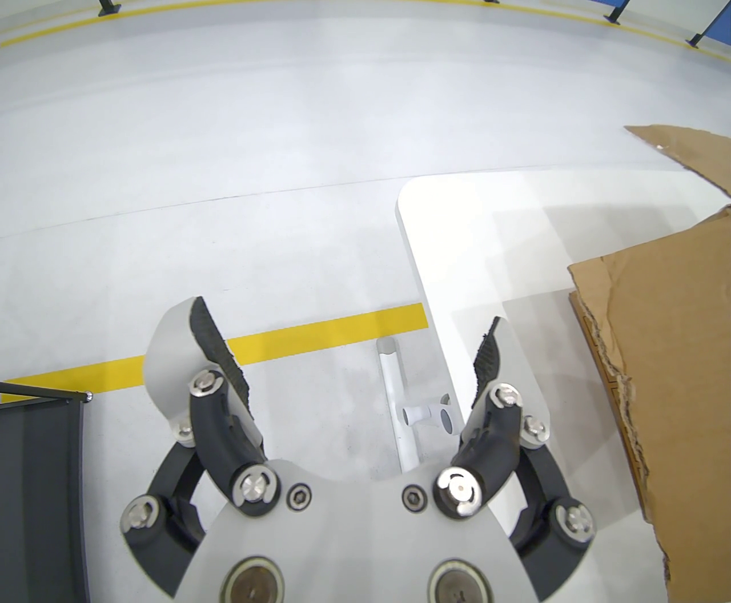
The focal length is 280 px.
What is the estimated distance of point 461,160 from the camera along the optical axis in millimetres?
1311

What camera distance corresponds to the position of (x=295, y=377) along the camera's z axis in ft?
2.91

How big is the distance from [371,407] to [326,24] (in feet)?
7.48

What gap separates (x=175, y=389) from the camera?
0.287 ft

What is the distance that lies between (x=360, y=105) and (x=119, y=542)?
1965 mm

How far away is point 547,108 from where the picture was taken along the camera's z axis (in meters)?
1.55

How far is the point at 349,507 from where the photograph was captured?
0.191ft

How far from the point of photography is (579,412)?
0.838 ft

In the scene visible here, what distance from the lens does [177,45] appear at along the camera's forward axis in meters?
1.45

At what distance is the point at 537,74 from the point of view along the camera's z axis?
1680 mm

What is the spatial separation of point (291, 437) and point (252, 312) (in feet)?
1.41

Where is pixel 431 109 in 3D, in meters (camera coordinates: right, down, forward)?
(0.408, -1.060, 1.424)

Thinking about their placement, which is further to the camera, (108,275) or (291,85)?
(291,85)

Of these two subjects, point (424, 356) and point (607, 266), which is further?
point (424, 356)

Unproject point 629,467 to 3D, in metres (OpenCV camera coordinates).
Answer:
(0.264, 0.153, 0.239)

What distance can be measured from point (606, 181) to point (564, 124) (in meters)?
1.69

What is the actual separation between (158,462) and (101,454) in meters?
0.18

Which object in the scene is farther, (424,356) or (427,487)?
(424,356)

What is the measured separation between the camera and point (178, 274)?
0.98m

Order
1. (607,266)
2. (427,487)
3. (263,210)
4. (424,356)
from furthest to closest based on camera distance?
(263,210) > (424,356) > (607,266) > (427,487)

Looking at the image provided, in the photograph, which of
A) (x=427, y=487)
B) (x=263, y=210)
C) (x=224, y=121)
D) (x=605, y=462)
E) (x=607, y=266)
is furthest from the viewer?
(x=224, y=121)

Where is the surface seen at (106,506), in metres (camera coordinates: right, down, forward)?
(-0.716, 0.570, 0.718)

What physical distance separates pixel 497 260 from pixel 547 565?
0.30 metres
